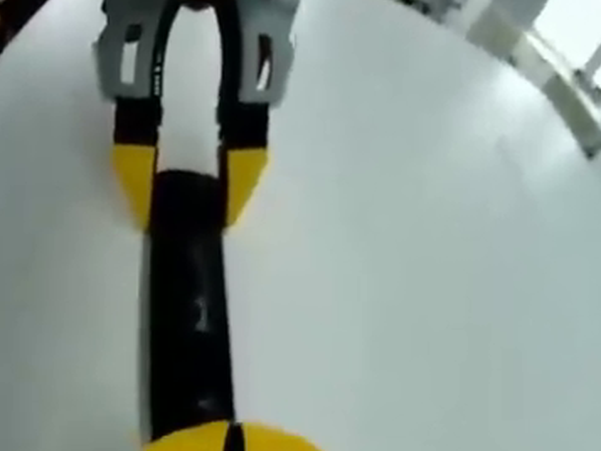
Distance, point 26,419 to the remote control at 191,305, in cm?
Roughly 9.7 cm
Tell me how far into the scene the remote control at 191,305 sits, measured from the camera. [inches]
Roughly 5.9 in
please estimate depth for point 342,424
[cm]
Roughly 16.4 cm
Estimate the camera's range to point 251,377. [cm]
Roughly 16.0 cm
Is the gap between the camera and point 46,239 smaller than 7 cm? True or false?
False
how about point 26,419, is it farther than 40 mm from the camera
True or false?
True
